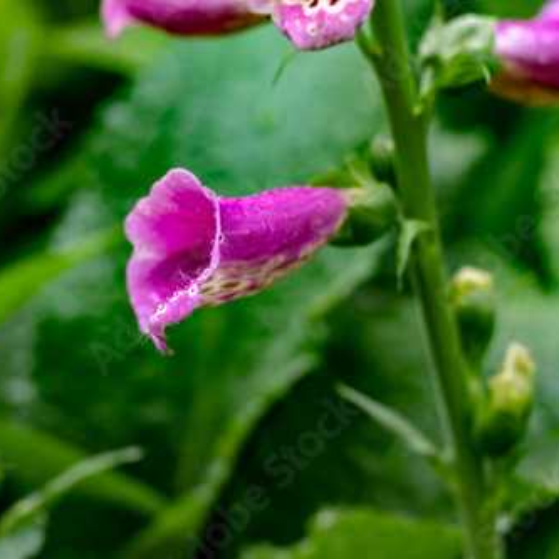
Q1. Taking 0.3 metres as the threshold, is point (234,146) beyond it from the camera? Yes or no?
A1. Yes.

Q2. Under 0.4 metres from the camera, the green flower bud at (507,403)? Yes or no?
A2. Yes.

Q3. whats closer to the camera the flower tube at (219,245) or the broad green leaf at (208,344)
A3. The flower tube.

Q4. How far does the camera sit from point (20,230)? Answer in m.
A4. ~0.488 metres.

